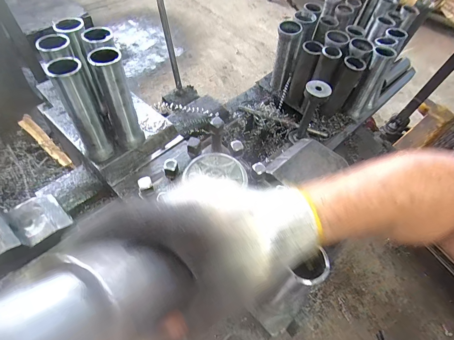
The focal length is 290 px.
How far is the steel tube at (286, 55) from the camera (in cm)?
78.3
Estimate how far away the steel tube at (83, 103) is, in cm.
49.7
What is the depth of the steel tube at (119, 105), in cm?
52.2
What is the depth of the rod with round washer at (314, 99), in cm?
67.1
